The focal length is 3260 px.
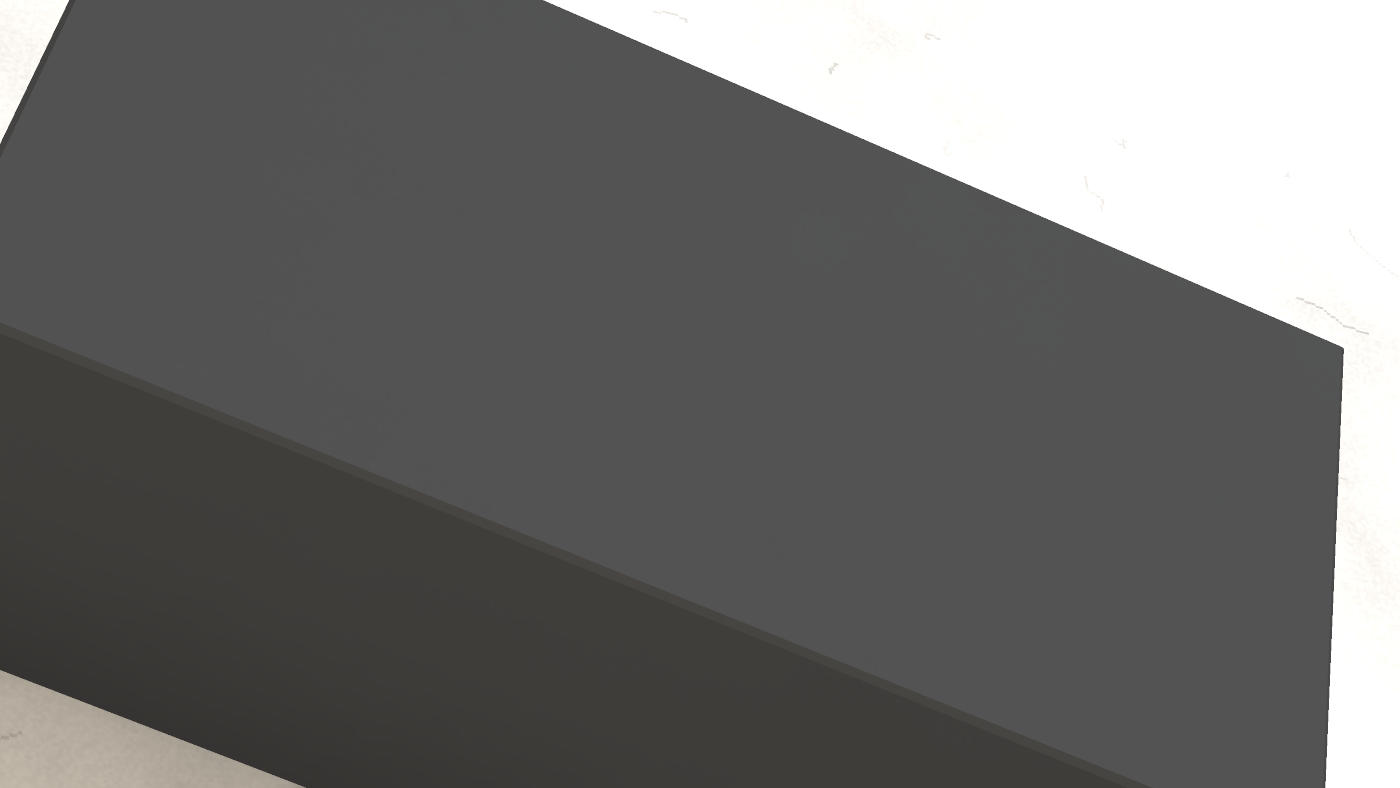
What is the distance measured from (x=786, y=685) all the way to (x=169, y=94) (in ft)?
0.346

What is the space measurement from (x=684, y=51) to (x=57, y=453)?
0.187 m

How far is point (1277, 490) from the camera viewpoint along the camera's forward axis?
1.440 ft

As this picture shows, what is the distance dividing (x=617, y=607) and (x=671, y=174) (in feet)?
0.227

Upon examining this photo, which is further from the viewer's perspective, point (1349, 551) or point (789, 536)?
point (1349, 551)

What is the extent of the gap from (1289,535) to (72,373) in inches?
6.43

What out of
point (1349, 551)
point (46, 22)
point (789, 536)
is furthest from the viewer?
point (1349, 551)

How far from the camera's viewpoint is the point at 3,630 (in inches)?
16.20

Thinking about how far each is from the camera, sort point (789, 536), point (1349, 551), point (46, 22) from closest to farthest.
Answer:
1. point (789, 536)
2. point (46, 22)
3. point (1349, 551)

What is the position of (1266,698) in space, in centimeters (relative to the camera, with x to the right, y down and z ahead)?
(7.2, 3.9, 41.4)

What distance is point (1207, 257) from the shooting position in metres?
0.565

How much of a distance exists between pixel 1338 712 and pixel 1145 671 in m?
0.110

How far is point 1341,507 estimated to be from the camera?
1.766 feet

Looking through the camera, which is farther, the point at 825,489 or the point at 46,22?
the point at 46,22

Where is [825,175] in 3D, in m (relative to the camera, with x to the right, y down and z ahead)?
(0.017, -0.030, 0.442)

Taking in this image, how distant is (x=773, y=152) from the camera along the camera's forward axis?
0.441m

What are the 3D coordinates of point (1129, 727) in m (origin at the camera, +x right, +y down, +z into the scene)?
(0.053, 0.041, 0.402)

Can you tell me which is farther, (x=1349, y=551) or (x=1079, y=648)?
(x=1349, y=551)

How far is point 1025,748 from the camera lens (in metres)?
0.394

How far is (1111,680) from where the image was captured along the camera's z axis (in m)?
0.405

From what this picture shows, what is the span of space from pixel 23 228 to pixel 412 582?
0.062 meters

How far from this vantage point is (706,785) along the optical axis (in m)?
0.410

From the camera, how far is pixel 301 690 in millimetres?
410
